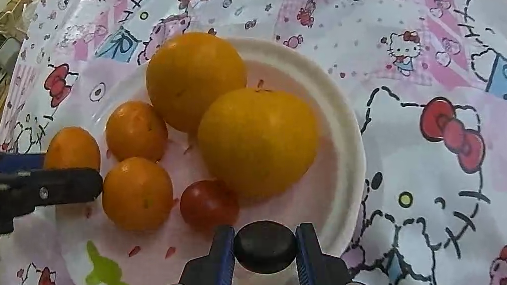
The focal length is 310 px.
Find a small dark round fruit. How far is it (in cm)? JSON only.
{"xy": [264, 251], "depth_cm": 11.0}
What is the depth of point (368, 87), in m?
0.17
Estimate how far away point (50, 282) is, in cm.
18.0
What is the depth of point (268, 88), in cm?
19.6
